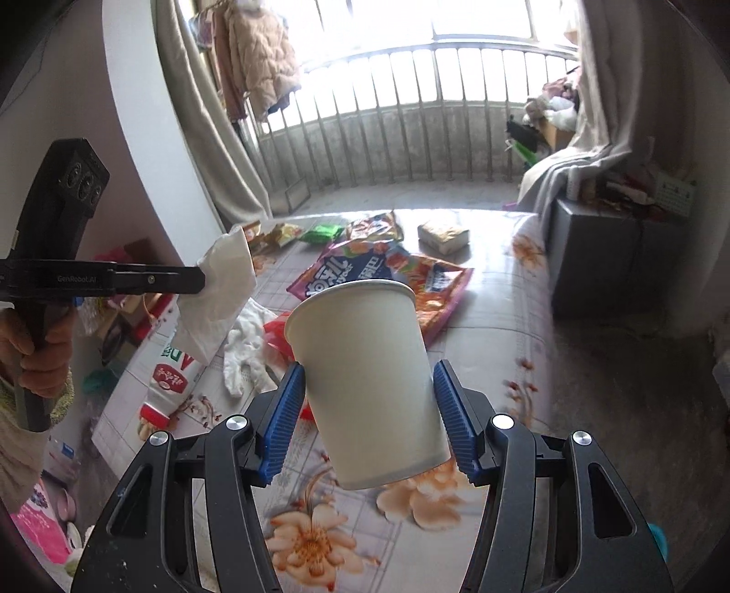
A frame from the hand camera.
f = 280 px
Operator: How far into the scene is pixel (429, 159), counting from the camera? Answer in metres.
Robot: 1.852
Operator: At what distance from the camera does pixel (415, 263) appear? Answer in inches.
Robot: 13.3
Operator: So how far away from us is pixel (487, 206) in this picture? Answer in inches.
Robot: 59.3
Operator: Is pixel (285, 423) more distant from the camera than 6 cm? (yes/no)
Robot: yes
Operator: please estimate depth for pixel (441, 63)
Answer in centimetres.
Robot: 130.7
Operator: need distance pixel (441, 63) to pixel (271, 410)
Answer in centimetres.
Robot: 206.2
